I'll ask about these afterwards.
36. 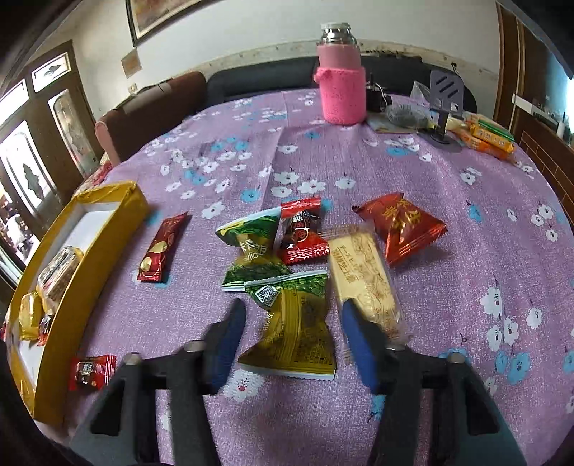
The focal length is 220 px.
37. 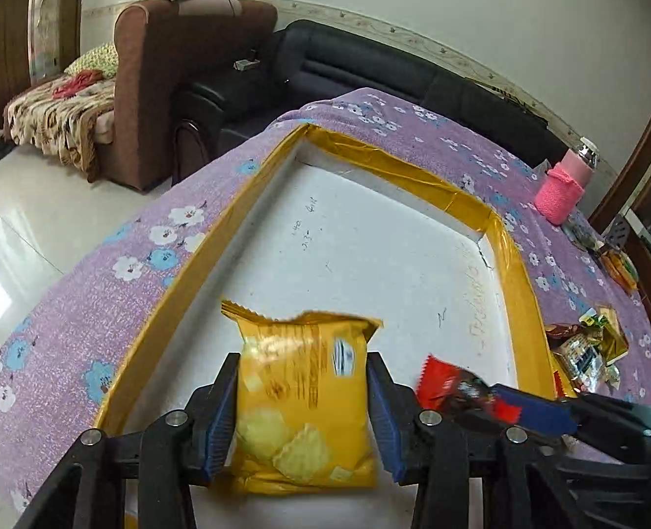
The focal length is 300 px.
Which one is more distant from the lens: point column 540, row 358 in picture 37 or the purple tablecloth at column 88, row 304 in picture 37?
Point column 540, row 358 in picture 37.

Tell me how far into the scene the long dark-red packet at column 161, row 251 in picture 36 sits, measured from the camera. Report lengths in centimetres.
~17.3 cm.

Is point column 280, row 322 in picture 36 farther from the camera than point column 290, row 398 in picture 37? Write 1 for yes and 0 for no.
1

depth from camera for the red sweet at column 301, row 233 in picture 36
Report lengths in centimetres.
~16.4 cm.

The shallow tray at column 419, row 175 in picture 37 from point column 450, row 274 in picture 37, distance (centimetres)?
~10.2 cm.

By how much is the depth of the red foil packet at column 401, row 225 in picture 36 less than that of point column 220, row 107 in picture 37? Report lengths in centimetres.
89.5 cm.

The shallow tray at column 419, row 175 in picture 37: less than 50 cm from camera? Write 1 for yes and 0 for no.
1

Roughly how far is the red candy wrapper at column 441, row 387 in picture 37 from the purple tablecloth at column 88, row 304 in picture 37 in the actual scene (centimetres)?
~19.2 cm.

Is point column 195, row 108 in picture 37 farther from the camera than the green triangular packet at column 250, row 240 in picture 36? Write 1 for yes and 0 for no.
1

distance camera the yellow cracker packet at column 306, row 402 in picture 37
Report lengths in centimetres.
~9.0 cm.

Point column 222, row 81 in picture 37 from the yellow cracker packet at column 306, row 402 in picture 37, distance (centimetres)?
~136.1 cm.

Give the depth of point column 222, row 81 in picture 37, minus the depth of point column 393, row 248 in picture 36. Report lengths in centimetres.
94.1 cm.

